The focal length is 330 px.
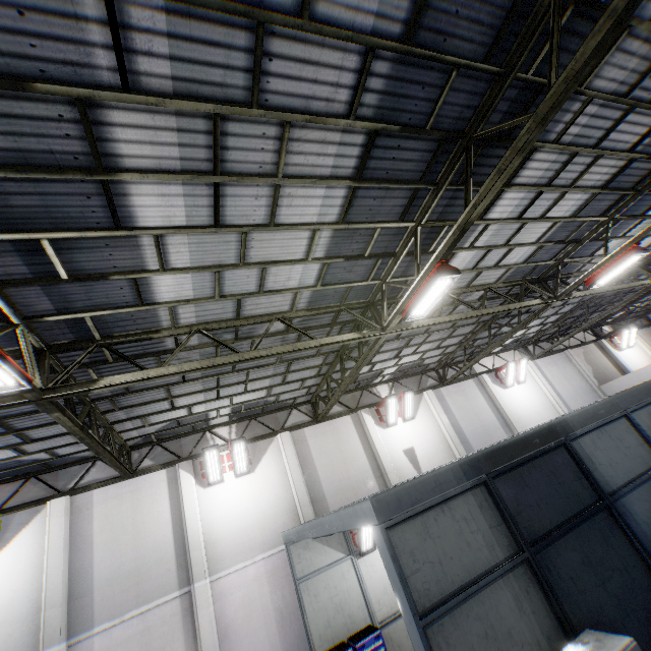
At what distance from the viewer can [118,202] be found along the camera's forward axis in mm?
4641

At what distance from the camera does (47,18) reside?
3012 millimetres

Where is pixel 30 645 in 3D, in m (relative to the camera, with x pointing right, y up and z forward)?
(-8.28, -8.97, 9.12)

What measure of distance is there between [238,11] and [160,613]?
1460cm

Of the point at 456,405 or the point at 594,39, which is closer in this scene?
the point at 594,39

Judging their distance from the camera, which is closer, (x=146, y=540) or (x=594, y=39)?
(x=594, y=39)

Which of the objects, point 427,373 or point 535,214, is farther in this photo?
point 427,373

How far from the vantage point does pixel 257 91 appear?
4.02 metres

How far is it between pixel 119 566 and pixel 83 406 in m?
6.01

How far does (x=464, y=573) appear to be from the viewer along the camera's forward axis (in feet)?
14.0

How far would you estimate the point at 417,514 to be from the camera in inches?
179

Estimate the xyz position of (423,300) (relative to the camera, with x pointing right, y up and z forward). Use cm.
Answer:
(219, 56, 727)

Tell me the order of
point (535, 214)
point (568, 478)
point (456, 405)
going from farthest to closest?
point (456, 405) → point (535, 214) → point (568, 478)

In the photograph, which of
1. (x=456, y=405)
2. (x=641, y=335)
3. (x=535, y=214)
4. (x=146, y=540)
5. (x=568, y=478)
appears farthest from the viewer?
(x=641, y=335)

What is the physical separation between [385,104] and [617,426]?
7391 millimetres

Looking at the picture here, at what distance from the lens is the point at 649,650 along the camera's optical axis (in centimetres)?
433

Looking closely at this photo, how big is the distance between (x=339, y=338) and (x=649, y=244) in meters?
14.8

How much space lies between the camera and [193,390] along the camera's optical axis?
10.4m

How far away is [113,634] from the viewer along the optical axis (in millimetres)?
9641

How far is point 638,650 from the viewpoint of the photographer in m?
3.68

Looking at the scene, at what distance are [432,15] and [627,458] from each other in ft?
25.9

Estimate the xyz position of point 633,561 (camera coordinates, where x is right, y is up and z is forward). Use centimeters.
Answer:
(469, -360, 496)

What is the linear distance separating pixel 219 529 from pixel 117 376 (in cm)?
824
